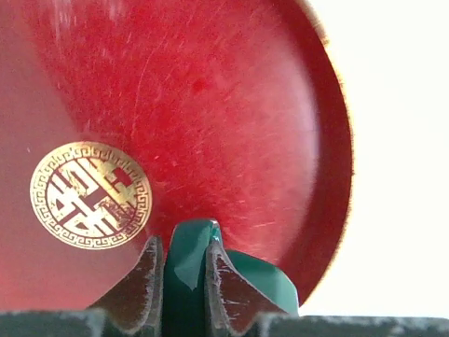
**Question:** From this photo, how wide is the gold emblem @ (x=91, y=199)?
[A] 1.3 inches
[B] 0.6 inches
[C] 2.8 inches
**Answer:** C

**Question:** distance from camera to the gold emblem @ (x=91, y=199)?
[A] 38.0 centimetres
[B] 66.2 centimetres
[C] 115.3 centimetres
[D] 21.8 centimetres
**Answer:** D

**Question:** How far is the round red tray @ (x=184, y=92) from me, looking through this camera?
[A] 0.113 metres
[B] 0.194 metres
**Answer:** B

